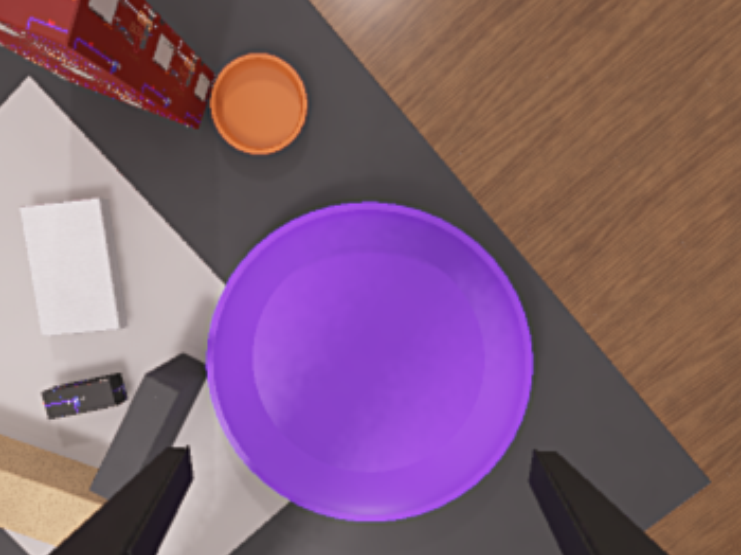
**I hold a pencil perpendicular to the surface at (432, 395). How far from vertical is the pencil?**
roughly 0 degrees

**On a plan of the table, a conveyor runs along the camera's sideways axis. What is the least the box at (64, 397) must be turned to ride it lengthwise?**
roughly 12 degrees

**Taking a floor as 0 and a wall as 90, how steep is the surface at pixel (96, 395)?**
roughly 1 degree

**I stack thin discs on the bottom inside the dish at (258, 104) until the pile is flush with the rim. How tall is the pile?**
roughly 0.8 cm

